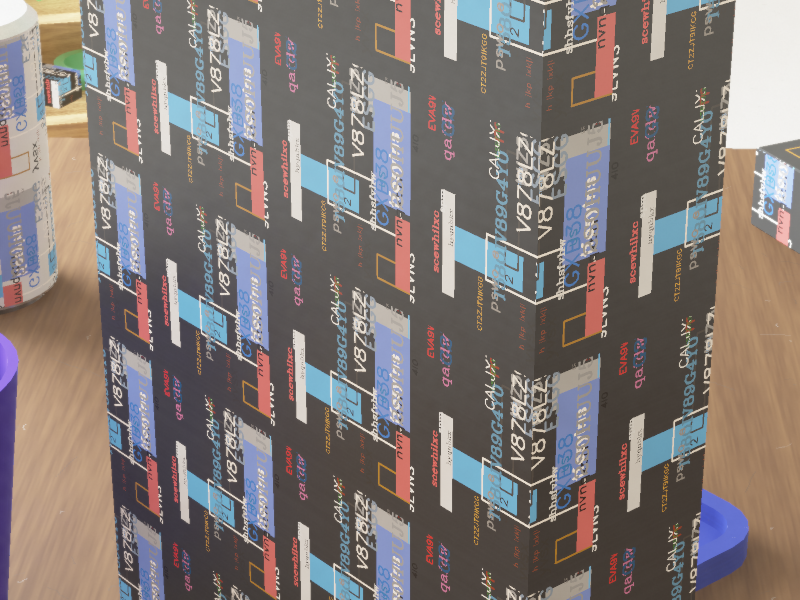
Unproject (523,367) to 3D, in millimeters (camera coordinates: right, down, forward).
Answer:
(27, 15, 479)

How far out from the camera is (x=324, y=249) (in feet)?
1.728

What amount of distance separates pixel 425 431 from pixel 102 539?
0.247 m

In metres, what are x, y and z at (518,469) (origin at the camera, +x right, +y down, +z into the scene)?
(0.027, 0.039, 0.491)

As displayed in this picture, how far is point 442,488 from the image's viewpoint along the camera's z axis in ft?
1.694

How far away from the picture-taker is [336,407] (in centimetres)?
54.2

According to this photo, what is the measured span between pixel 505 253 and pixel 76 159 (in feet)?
1.972

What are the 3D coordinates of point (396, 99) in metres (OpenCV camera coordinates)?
(-0.001, -0.045, 0.487)

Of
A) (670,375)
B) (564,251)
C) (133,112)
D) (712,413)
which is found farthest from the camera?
(712,413)

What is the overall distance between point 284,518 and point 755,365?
32.1 centimetres

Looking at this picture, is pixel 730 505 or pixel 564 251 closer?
pixel 564 251

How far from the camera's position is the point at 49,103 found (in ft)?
9.178

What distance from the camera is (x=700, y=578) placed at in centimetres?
70.3

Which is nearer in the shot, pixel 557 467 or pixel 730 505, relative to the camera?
pixel 557 467

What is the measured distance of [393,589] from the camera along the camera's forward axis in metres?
0.546

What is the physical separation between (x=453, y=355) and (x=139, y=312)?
0.139 meters

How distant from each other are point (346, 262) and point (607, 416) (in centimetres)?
7.4

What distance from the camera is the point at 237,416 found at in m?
0.581

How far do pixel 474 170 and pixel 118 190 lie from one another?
15.6 centimetres

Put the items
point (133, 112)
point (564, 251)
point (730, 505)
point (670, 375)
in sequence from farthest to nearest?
point (730, 505), point (133, 112), point (670, 375), point (564, 251)

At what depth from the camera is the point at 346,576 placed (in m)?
0.561

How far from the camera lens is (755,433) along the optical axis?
0.798 m

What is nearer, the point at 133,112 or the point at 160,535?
the point at 133,112
